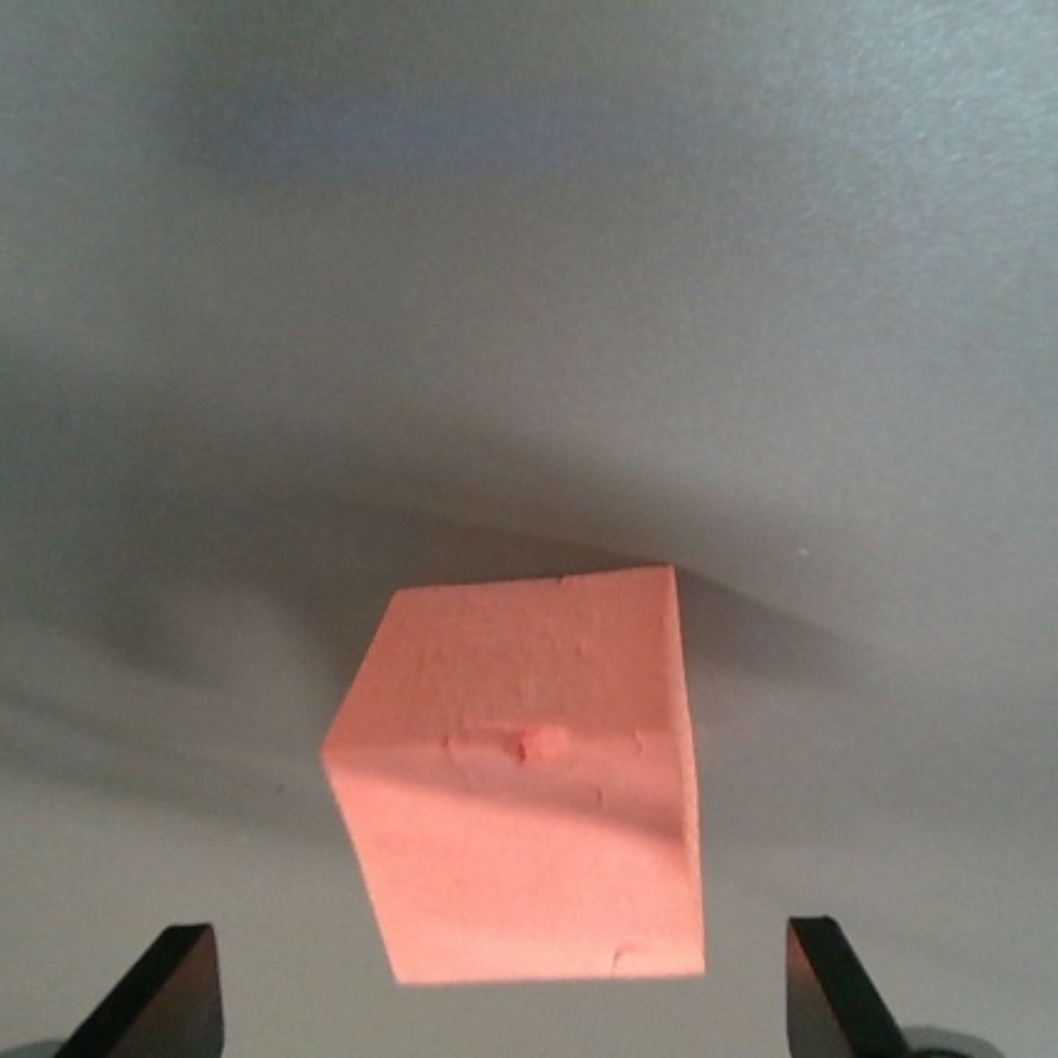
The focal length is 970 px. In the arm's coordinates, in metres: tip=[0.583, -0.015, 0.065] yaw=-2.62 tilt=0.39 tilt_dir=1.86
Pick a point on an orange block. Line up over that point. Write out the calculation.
Orange block: at (526, 770)
Where the gripper would land: (515, 880)
Error right in the picture ~ 0.003 m
Error up in the picture ~ 0.025 m
Picture right, in the arm's axes = (cos(yaw), sin(yaw)) = (cos(-2.62), sin(-2.62)) = (-0.867, -0.498)
Picture up, in the arm's axes = (-sin(yaw), cos(yaw)) = (0.498, -0.867)
Move = error right * picture right + error up * picture up = 0.003 * (-0.867, -0.498) + 0.025 * (0.498, -0.867) = (0.010, -0.023) m
Goal = tip + move = (0.583, -0.015) + (0.010, -0.023) = (0.593, -0.038) m
Length of the move = sqrt(0.010**2 + (-0.023)**2) = 0.025 m
Lined up before the move (within 0.02 m)? 0.025 >= 0.02, so no
